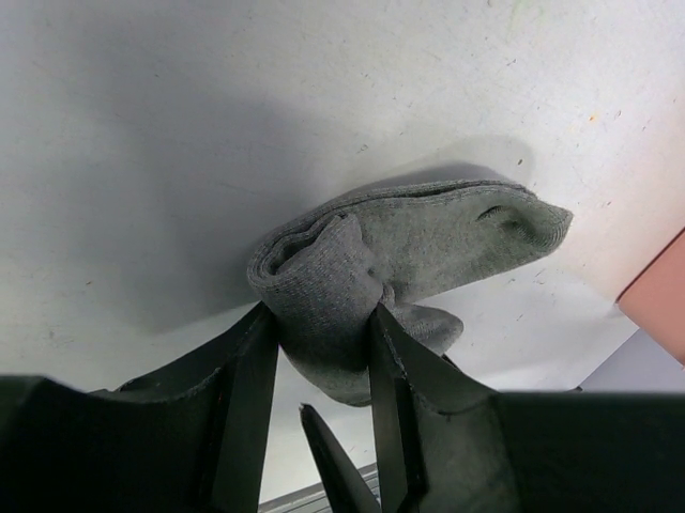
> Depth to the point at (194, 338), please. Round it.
about 15 centimetres
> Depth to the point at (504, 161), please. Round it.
about 18 centimetres
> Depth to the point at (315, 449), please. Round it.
about 16 centimetres
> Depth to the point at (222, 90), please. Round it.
about 10 centimetres
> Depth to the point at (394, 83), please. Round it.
about 12 centimetres
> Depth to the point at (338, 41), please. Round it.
about 11 centimetres
